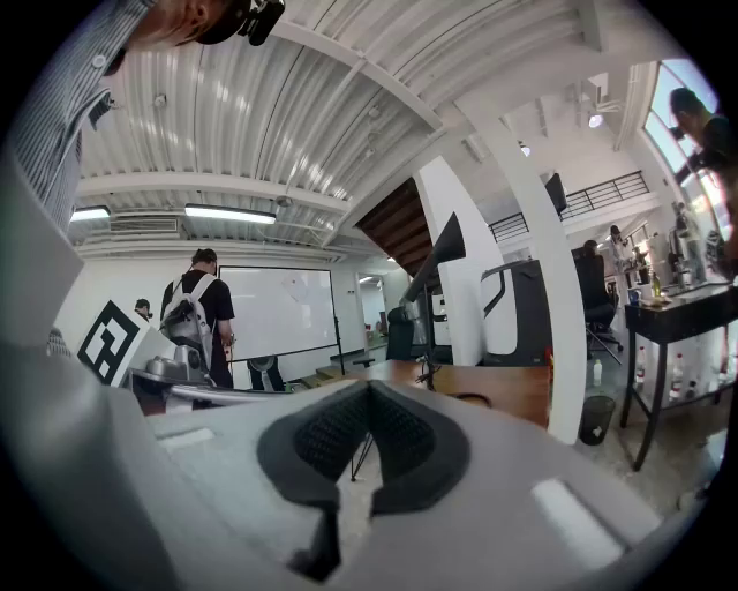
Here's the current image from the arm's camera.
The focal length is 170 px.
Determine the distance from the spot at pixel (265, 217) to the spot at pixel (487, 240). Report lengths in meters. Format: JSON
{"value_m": 4.09}
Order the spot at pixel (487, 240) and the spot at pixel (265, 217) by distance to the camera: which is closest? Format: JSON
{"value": "spot at pixel (265, 217)"}
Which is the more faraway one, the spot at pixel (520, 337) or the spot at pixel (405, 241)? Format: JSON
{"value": "spot at pixel (405, 241)"}
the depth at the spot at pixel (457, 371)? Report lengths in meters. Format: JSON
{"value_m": 0.83}
